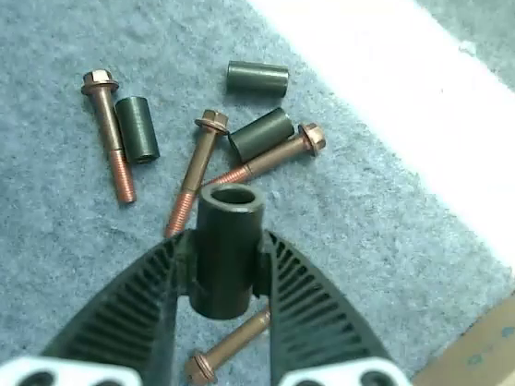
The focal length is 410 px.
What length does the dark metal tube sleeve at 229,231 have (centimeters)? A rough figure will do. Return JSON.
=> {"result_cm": 4}
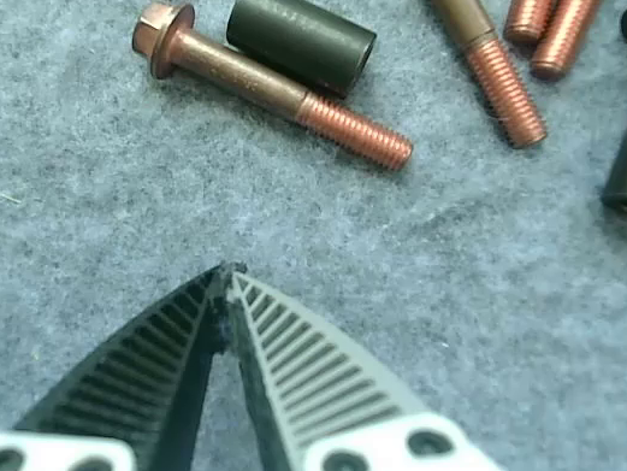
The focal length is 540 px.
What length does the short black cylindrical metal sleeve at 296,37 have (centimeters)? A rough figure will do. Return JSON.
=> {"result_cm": 3}
